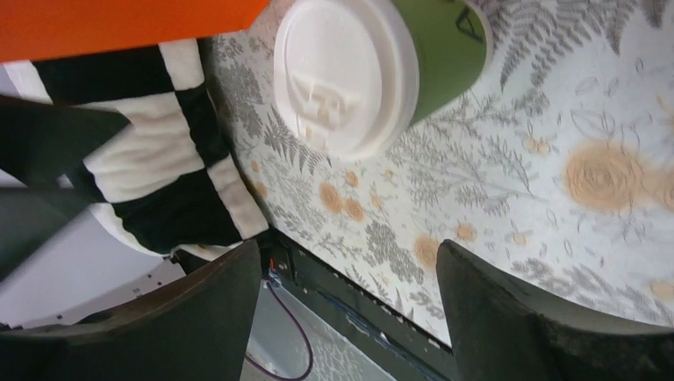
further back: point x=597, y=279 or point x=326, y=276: point x=326, y=276
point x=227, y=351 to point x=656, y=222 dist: 24 centimetres
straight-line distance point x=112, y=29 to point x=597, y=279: 43 centimetres
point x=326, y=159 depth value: 44 centimetres
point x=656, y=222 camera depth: 21 centimetres
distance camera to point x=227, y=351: 11 centimetres
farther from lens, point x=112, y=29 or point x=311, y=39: point x=112, y=29
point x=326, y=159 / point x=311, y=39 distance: 25 centimetres
